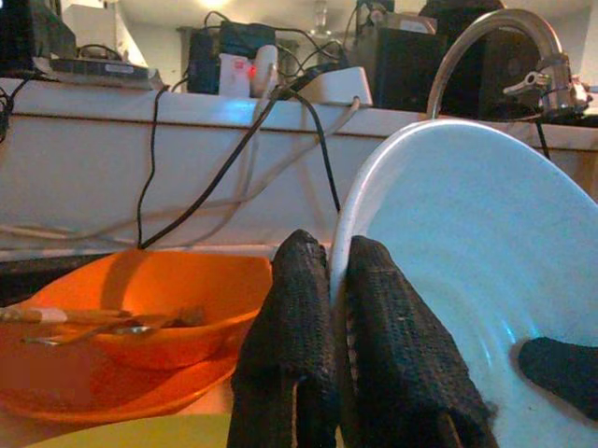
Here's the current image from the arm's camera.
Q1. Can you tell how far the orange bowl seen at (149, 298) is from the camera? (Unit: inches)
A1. 14.3 in.

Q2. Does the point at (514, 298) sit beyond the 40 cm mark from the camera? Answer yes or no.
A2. No.

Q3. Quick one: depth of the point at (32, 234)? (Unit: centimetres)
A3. 43.3 cm.

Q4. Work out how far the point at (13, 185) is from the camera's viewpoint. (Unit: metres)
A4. 0.423 m.

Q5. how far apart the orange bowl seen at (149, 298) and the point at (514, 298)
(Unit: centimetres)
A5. 31.5 cm.

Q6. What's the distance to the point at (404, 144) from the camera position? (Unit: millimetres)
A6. 114 mm.

